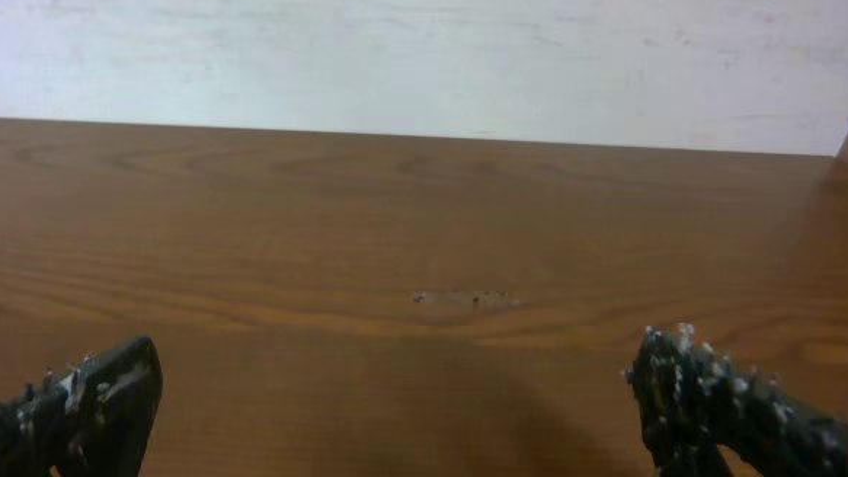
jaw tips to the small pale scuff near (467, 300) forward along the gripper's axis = 22.4 cm
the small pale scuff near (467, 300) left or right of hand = right
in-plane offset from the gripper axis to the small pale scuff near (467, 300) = 5.9 cm to the right, then 13.5 cm down
